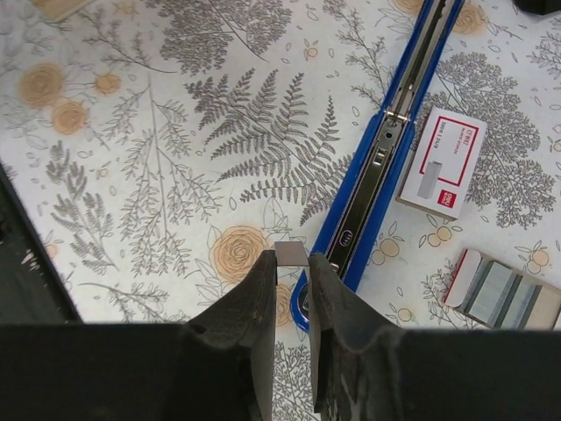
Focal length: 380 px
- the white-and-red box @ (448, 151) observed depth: 246 millimeters
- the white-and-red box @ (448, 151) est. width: 38 millimeters
